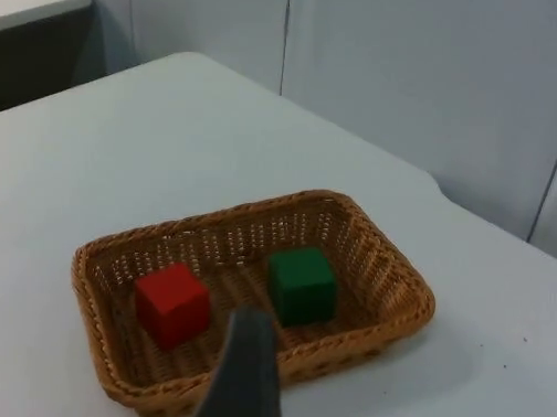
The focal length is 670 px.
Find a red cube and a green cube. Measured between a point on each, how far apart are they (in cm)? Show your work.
Red cube: pixel (172, 301), depth ≈ 58.5 cm
Green cube: pixel (300, 274), depth ≈ 61.1 cm
Offset across the image ≈ 11.6 cm
Depth offset = 61.1 - 58.5 = 2.6 cm
Total distance = √(offset across the image² + depth offset²) = √(11.6² + 2.6²) = 11.9 cm
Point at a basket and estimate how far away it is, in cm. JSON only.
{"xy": [386, 300], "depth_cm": 62.6}
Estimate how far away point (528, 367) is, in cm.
60.8
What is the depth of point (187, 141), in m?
0.902
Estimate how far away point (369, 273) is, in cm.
64.9
